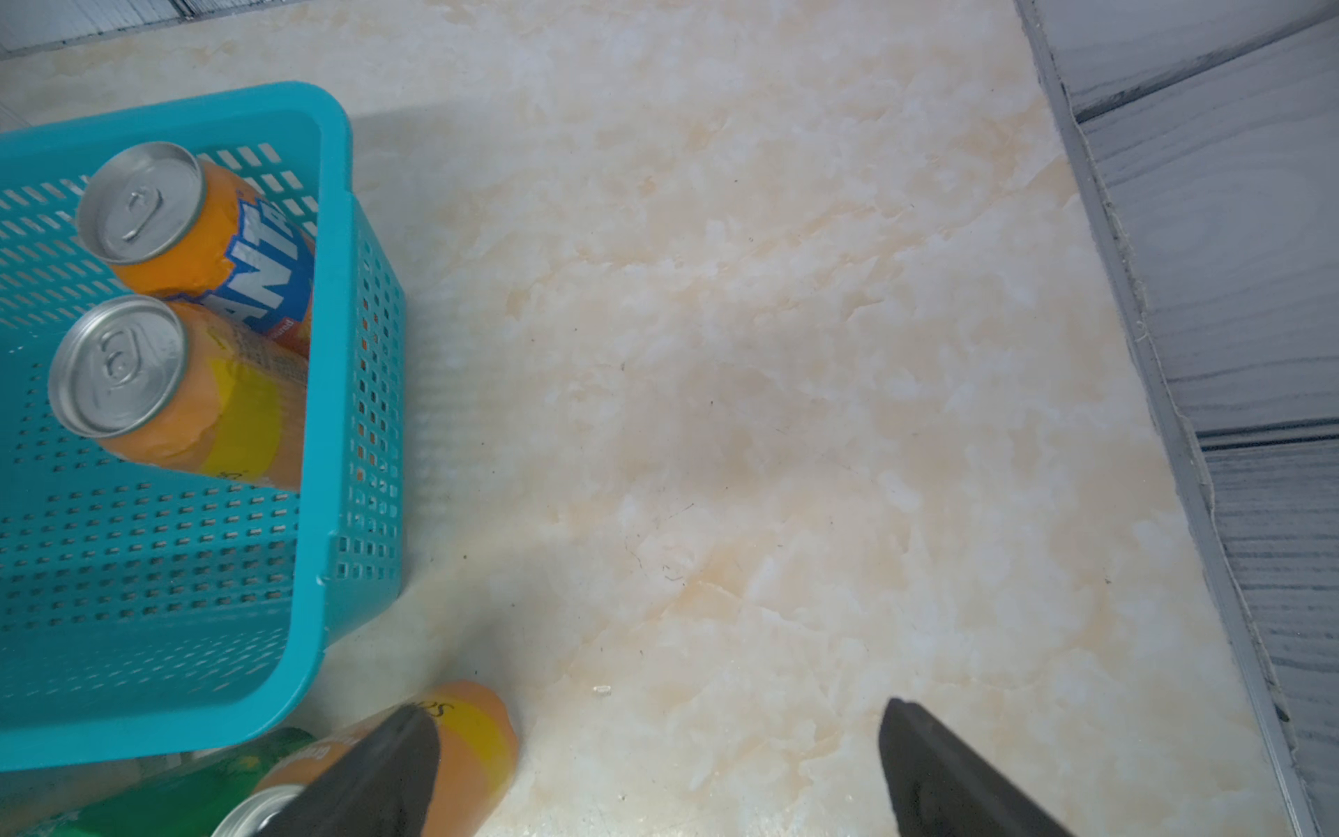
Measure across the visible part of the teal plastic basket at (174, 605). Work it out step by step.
Actual span: about 26.5 cm
Edges: (202, 97), (202, 748)
Span in the image = 748 - 97 = 651 px
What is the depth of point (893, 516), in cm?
25.4
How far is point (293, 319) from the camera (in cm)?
22.9
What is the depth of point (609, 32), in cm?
34.0
